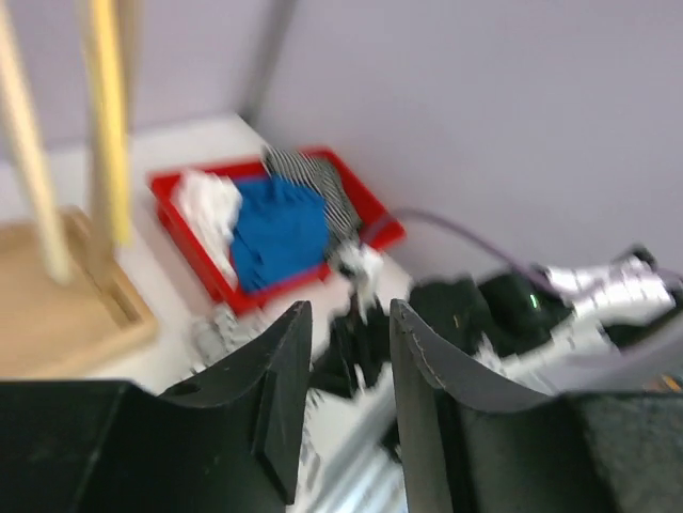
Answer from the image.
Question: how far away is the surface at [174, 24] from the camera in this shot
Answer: 748 millimetres

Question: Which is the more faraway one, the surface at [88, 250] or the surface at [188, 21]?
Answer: the surface at [188, 21]

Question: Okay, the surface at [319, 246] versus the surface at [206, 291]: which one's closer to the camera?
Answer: the surface at [206, 291]

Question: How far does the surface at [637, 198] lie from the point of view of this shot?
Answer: 666 millimetres

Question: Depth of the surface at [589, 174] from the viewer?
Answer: 691 millimetres

